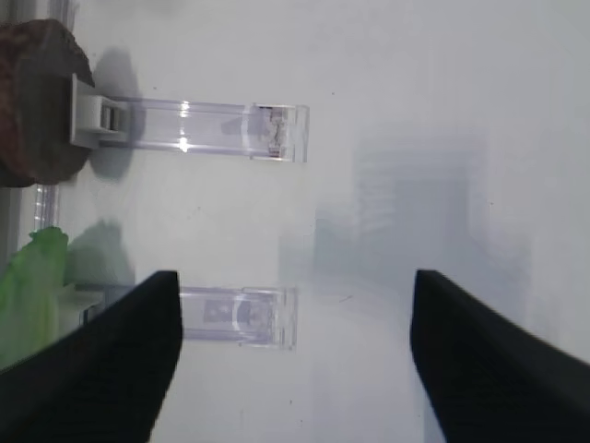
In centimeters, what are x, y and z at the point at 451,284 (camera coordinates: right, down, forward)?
(3.7, 1.9, 10.9)

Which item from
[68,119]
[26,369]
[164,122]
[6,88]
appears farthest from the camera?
[164,122]

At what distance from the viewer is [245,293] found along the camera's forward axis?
309 mm

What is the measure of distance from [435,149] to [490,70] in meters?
0.07

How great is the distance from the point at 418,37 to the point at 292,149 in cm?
11.5

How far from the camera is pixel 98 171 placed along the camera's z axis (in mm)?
308

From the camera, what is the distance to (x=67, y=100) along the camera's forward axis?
261 mm

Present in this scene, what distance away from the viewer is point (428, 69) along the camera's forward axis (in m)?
0.31

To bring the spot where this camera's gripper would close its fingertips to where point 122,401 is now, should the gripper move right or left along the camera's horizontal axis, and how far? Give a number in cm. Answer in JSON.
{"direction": "left", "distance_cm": 3.2}

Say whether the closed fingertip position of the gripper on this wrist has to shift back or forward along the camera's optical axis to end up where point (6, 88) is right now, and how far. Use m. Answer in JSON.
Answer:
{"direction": "forward", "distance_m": 0.088}

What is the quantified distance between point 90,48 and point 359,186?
206 mm

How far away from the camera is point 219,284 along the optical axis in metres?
0.31

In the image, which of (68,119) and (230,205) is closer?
(68,119)

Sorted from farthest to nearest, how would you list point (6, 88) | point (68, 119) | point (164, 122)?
1. point (164, 122)
2. point (68, 119)
3. point (6, 88)

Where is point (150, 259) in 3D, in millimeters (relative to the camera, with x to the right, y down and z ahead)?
(-101, 36, 309)

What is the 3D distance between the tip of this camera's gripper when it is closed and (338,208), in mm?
191

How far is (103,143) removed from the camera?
0.31m

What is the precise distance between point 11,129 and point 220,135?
0.409 feet

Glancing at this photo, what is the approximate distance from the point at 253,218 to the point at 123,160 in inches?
3.81

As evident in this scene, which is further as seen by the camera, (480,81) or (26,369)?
(480,81)

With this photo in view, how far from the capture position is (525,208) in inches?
12.24

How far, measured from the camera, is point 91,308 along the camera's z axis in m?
0.29

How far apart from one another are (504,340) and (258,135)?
0.25 metres

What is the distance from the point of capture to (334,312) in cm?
31.0

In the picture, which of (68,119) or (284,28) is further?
(284,28)

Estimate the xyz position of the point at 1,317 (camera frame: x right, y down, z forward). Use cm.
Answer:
(-14.0, 5.2, 21.4)

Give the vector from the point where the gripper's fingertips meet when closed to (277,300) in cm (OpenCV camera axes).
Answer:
(-1.4, 3.9, 18.7)
